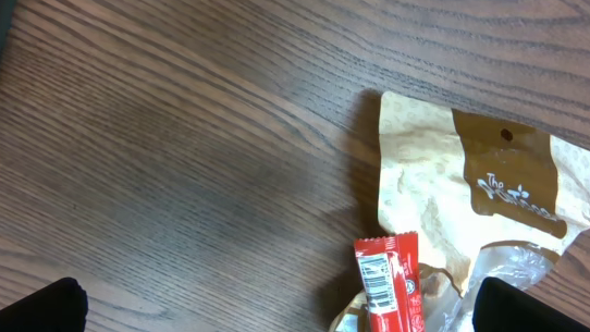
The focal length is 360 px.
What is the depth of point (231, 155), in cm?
21.8
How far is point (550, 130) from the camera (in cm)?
22.2
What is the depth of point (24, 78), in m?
0.204
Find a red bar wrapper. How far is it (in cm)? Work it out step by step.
Location: (385, 254)
Edges: (368, 305), (421, 300)
Size in pixels = √((421 - 368)² + (305 - 300)²) = 53 px
Real size ≈ 2.9 cm
Depth = focal length · real size / size in pixels = 360 · 2.9 / 53 = 19.7 cm
